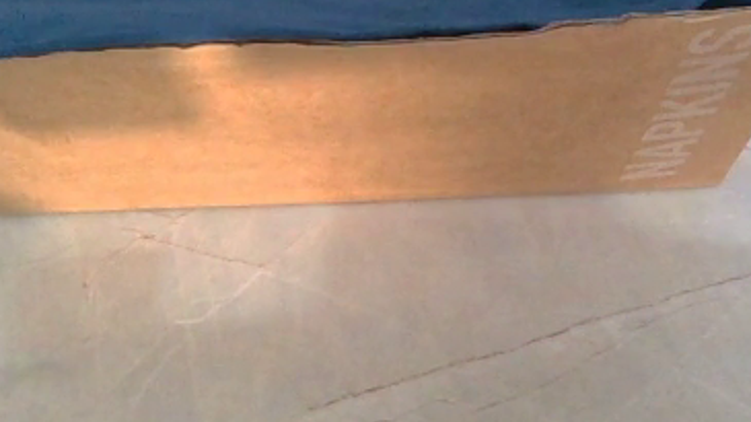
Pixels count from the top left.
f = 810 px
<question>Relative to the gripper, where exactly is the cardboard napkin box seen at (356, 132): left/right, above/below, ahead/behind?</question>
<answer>left by 0.2 in, up by 0.1 in, forward by 2.2 in</answer>
